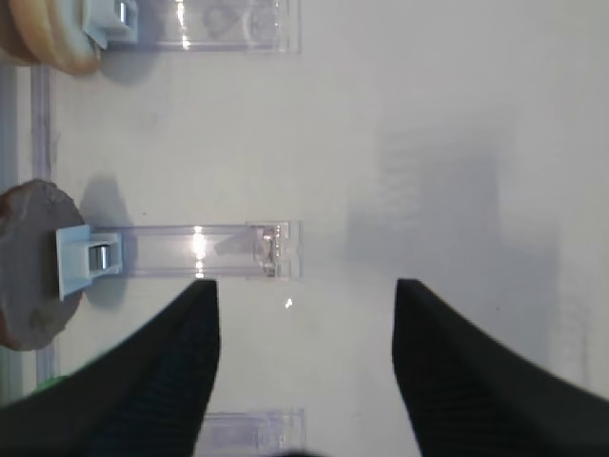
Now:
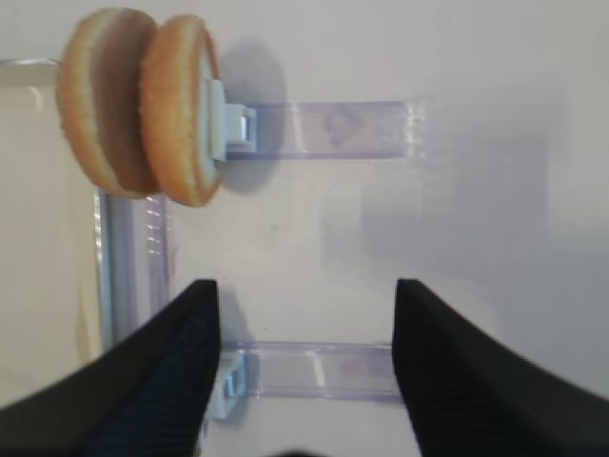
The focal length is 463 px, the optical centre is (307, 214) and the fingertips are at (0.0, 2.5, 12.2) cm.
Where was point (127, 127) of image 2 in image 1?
out of view
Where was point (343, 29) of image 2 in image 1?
out of view
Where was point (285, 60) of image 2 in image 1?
out of view
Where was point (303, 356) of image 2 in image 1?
[178, 238]
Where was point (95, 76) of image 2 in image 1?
out of view
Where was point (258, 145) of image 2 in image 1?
[139, 37]
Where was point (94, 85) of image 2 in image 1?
out of view
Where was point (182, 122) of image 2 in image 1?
out of view
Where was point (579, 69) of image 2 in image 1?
out of view
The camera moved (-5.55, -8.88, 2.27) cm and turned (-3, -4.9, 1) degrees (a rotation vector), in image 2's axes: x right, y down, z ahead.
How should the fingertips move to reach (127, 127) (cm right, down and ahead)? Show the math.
In image 1: out of view, so can't triangulate
Depth ≈ 21.5 cm
Right of the camera ≈ -8.2 cm
Down from the camera ≈ -4.0 cm
Offset = (right, down, depth) - fingertips = (-8.2, -4.0, 21.5) - (0.0, 2.5, 12.2) = (-8.2, -6.5, 9.3) cm
Between the fingers? no
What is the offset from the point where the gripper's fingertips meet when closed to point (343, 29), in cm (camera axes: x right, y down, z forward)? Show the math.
In image 1: out of view, so can't triangulate
Depth ≈ 27.6 cm
Right of the camera = (x - centre x) · depth / focal length = (343 - 307) · 27.6 / 463 = 2.1 cm
Down from the camera = (y - centre y) · depth / focal length = (29 - 214) · 27.6 / 463 = -11.0 cm
Offset = (right, down, depth) - fingertips = (2.1, -11.0, 27.6) - (0.0, 2.5, 12.2) = (2.1, -13.5, 15.4) cm
Between the fingers? no
